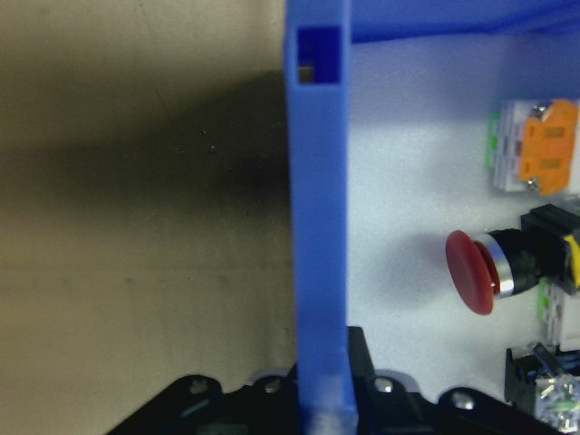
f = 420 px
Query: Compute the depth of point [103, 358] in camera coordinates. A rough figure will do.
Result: 27 centimetres from the camera.
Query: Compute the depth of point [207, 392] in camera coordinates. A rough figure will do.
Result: 11 centimetres from the camera.
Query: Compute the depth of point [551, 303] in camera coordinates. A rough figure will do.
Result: 22 centimetres from the camera.
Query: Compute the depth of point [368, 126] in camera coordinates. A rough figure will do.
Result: 22 centimetres from the camera.
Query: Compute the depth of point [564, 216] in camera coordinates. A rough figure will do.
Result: 19 centimetres from the camera.
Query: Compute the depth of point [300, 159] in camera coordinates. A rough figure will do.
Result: 8 centimetres from the camera.
